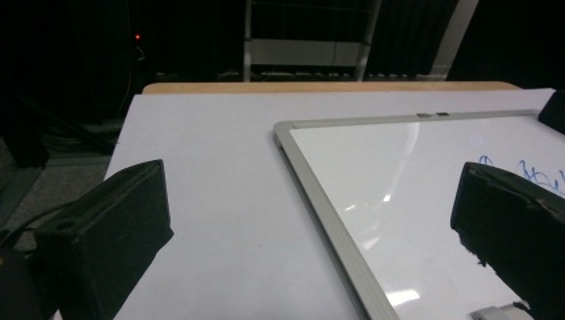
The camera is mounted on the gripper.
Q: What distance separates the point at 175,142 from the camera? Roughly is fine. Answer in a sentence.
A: The point at 175,142 is at a depth of 31 centimetres.
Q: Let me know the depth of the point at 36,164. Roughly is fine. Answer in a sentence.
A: Relative to the camera, the point at 36,164 sits at a depth of 119 centimetres.
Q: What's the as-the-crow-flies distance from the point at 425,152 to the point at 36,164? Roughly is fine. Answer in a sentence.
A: The distance of the point at 425,152 from the point at 36,164 is about 146 centimetres.
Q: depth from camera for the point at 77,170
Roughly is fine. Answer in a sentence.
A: The point at 77,170 sits 120 centimetres from the camera.
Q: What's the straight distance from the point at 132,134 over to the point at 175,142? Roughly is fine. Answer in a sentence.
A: The segment joining the point at 132,134 and the point at 175,142 has a length of 5 centimetres.
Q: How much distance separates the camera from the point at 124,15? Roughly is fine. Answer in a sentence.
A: The point at 124,15 is at a depth of 118 centimetres.
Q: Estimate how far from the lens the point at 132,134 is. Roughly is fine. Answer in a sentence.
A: The range from the camera to the point at 132,134 is 32 centimetres.
